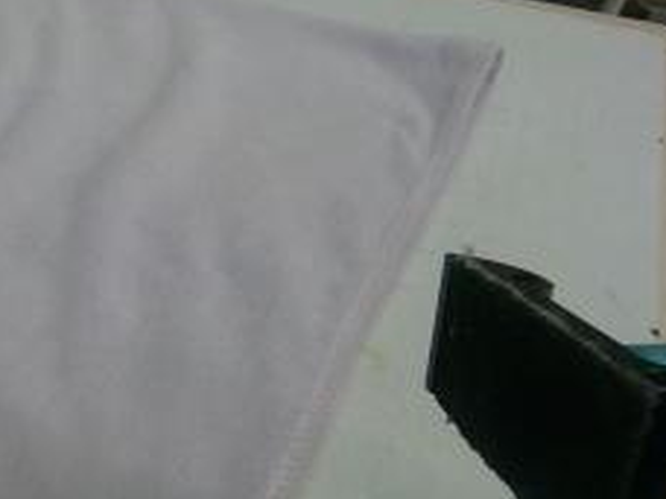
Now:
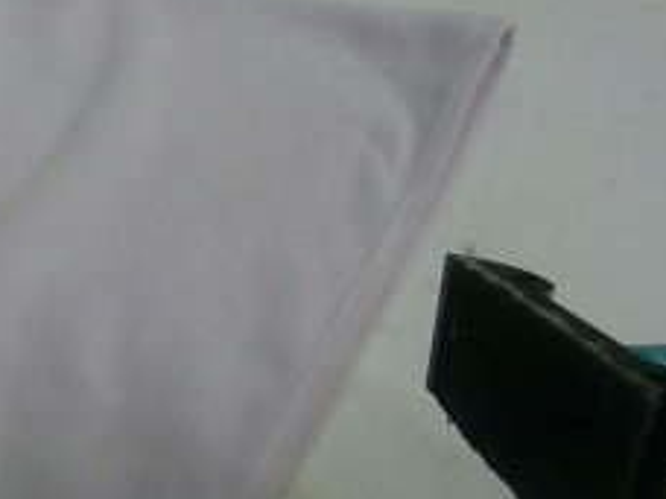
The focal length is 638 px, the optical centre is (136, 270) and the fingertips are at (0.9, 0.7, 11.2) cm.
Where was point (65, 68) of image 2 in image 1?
[139, 59]
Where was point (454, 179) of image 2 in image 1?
[465, 153]
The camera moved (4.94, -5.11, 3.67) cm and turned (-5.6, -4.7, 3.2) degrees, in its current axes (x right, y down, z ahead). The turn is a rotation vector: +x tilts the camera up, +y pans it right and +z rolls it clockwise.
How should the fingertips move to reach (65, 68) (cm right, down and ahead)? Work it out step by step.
Match in image 1: (139, 59)
Lens distortion: small
Corrected for the turn = (139, 59) rotated by (5.6, 4.7, -3.2) degrees = (179, -15)
Shift in x = 179 - 65 = 114 px
Pixels from centre = 179 - 136 = 43 px
Depth = (focal length * move right - pixels from centre * move ahead) / shift = (638 * 4.94 - 43 * 3.67) / 114 = (3151.72 - 157.81) / 114 = 2993.91 / 114 = 26.3 cm
Right of the camera = (x - centre x) * depth / focal length = (65 - 136) * 26.3 / 638 = -2.9 cm
Down from the camera = (y - centre y) * depth / focal length = (68 - 270) * 26.3 / 638 = -8.3 cm
From the fingertips = (right, down, depth) - fingertips = (-2.9, -8.3, 26.3) - (0.9, 0.7, 11.2) = (-3.8, -9.0, 15.1) cm
Would closing now pinch that exact spot? no
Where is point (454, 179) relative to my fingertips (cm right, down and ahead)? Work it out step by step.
Match in image 1: (465, 153)
Lens distortion: small
Corrected for the turn = (465, 153) rotated by (5.6, 4.7, -3.2) degrees = (534, 59)
Shift in y = 59 - 179 = -120 px
Pixels from centre = 59 - 270 = -211 px
Depth = (focal length * move down - pixels from centre * move ahead) / shift = (638 * (-5.11) - (-211) * 3.67) / (-120) = (-3260.18 - (-774.37)) / (-120) = -2485.81 / (-120) = 20.7 cm
Right of the camera = (x - centre x) * depth / focal length = (454 - 136) * 20.7 / 638 = 10.3 cm
Down from the camera = (y - centre y) * depth / focal length = (179 - 270) * 20.7 / 638 = -3.0 cm
From the fingertips = (right, down, depth) - fingertips = (10.3, -3.0, 20.7) - (0.9, 0.7, 11.2) = (9.4, -3.7, 9.5) cm
Would closing now pinch that exact spot? no
